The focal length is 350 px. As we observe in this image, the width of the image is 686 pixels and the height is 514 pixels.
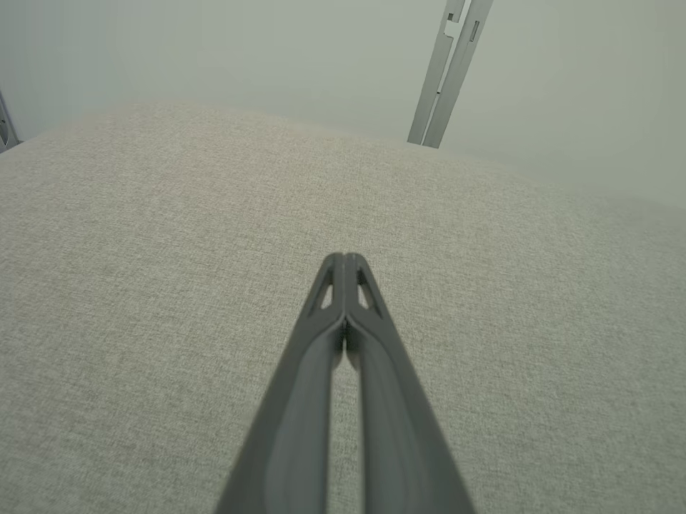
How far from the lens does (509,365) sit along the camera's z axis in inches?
8.15

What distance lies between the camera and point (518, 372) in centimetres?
20.5

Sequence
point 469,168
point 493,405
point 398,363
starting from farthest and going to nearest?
point 469,168
point 493,405
point 398,363

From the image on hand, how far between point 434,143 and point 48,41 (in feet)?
2.90

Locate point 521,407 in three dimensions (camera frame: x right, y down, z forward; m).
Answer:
(0.097, 0.082, 0.191)

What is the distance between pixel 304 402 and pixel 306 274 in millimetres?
171

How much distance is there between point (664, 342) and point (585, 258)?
82mm

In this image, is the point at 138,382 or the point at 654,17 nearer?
the point at 138,382

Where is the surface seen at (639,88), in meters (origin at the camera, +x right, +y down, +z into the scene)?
(0.586, -0.333, 0.662)

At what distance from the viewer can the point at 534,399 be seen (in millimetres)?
195

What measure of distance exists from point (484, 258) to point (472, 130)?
1.902 ft

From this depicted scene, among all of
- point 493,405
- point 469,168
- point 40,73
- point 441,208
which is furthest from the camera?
point 40,73

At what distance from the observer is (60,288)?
196 mm

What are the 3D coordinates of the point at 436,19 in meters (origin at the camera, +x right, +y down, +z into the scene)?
(0.176, -0.445, 0.629)

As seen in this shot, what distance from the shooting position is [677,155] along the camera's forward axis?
734mm

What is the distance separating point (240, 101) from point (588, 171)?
2.623 feet

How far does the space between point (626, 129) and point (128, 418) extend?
0.95 m

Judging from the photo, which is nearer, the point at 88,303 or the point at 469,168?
the point at 88,303

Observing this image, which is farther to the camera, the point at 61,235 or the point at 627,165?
the point at 627,165

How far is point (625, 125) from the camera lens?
0.71m

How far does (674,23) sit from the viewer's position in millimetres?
587

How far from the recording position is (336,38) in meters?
0.66

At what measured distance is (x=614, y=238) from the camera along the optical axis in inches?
13.10
